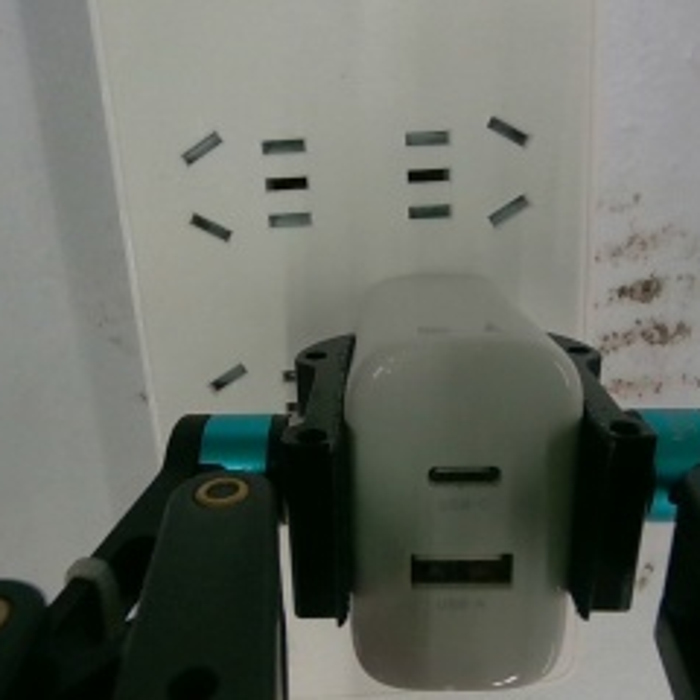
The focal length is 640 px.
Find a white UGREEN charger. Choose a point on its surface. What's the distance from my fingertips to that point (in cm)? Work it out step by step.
Where the fingertips would meet: at (425, 386), depth ~ 11.2 cm
White UGREEN charger: at (465, 389), depth ~ 7.7 cm
Forward = object depth - fingertip depth = 7.7 - 11.2 = -3.5 cm
Right of the fingertips ~ 0.2 cm
Down from the fingertips ~ -0.2 cm
Distance = sqrt(forward**2 + right**2 + down**2) = sqrt((-3.5)**2 + 0.2**2 + (-0.2)**2) = 3.5 cm
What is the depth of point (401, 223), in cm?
11.5
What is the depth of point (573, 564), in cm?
8.5
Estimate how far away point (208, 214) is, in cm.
11.4
